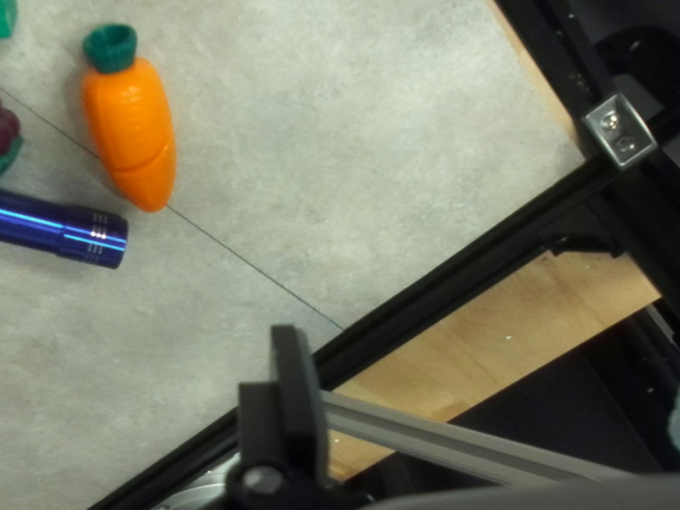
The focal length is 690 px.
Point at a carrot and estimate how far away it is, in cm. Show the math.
Location: (127, 111)
Edge pixels: (105, 25), (153, 211)
Size in the image = √((153 − 105)² + (211 − 25)²) = 192 px
Actual size ≈ 7.9 cm
Distance from the camera = focal length × actual size ÷ size in the image = 690 × 7.9 ÷ 192 = 28.4 cm
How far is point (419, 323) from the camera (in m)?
0.41
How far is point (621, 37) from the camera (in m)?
0.33
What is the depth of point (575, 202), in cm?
35.2
